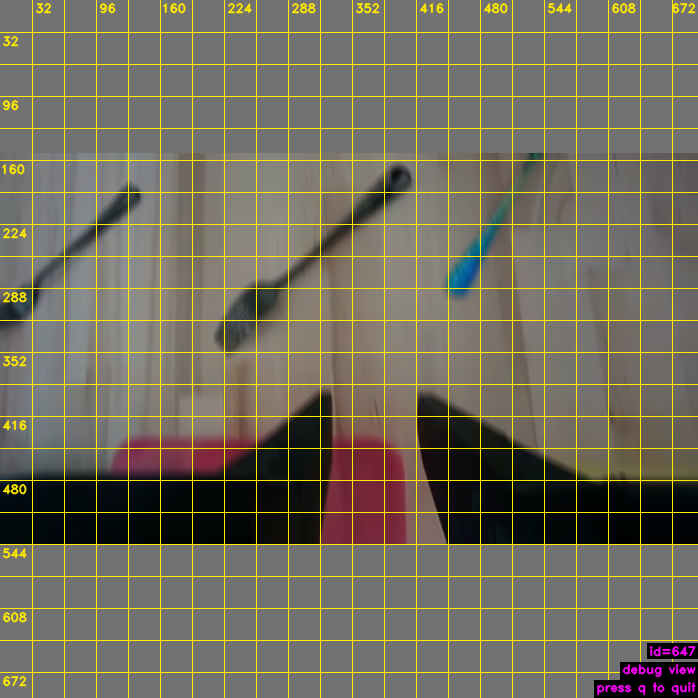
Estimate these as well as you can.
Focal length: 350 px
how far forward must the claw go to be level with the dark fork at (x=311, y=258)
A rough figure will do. Roughly 199 mm ahead of the tips.
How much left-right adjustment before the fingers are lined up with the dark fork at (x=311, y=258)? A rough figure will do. It comes to 43 mm to the left.
